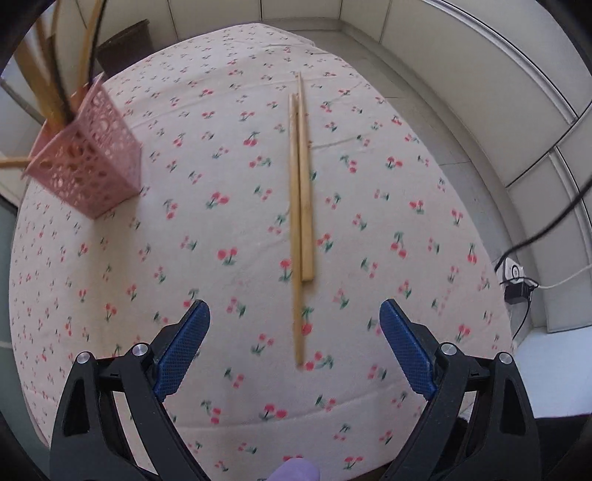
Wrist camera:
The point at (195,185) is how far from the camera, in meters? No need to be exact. 0.17 m
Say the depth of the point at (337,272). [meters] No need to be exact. 0.15 m
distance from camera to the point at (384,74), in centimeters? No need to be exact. 67 cm
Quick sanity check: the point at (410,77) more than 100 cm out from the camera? no
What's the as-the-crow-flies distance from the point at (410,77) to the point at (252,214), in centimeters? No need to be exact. 87 cm
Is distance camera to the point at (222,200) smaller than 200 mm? yes
